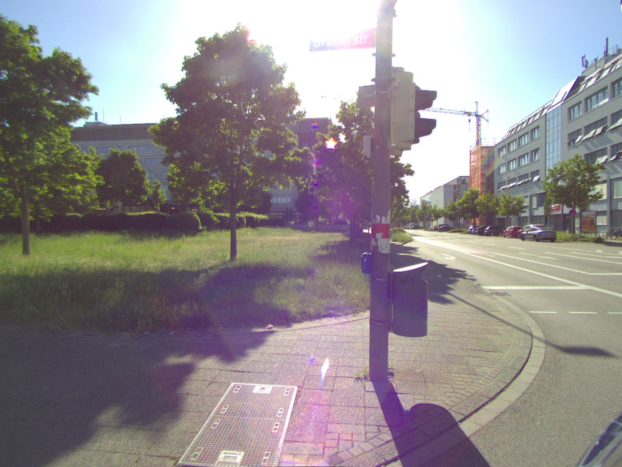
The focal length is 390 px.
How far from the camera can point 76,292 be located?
6.90m

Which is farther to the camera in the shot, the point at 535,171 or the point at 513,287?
the point at 535,171

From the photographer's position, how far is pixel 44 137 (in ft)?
59.3

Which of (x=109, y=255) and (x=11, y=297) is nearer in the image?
(x=11, y=297)

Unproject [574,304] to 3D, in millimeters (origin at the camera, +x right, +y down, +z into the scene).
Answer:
(5466, 1414, 7984)

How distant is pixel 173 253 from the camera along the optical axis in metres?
18.7

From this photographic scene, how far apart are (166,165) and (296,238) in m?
19.6

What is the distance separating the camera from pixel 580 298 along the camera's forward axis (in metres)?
8.71

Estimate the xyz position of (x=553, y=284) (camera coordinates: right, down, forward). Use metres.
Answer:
(6.85, 1.37, 10.89)

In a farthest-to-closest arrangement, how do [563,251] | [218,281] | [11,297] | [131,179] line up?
1. [131,179]
2. [563,251]
3. [218,281]
4. [11,297]

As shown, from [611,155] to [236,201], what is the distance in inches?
1903

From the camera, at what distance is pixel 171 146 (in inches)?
593

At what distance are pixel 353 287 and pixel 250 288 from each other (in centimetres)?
227

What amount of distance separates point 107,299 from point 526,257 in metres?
18.6

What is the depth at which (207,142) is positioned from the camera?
14.2 m

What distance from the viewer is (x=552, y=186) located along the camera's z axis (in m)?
37.9

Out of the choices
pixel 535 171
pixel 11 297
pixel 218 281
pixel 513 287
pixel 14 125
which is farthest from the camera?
pixel 535 171

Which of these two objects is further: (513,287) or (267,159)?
(267,159)

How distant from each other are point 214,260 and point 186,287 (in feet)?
29.5

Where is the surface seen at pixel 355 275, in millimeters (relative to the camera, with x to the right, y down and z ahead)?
(1146, 1031, 9826)

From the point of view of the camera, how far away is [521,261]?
55.1ft

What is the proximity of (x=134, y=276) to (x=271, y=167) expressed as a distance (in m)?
8.11

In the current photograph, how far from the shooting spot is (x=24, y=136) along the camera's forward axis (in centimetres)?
1829
